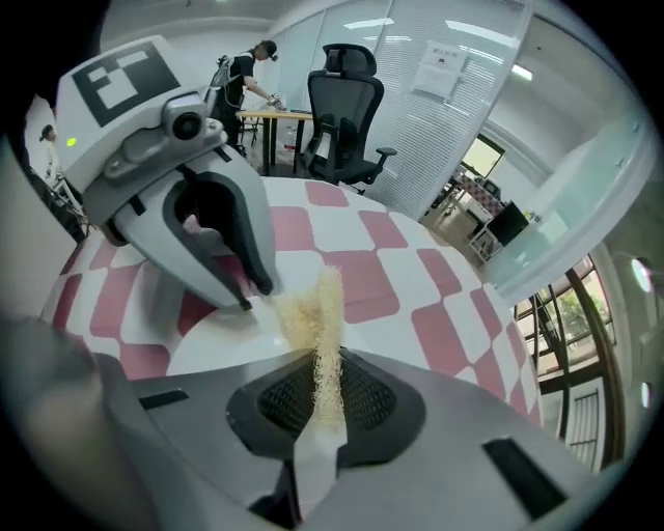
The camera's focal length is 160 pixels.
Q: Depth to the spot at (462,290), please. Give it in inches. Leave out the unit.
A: 7.7
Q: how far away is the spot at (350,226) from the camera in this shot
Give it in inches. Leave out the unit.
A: 8.5
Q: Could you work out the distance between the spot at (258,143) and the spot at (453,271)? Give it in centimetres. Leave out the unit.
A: 291.5
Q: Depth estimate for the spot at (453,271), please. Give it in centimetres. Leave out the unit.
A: 21.8
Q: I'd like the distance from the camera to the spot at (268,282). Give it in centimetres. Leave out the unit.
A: 10.4
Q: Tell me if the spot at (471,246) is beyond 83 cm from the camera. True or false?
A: True
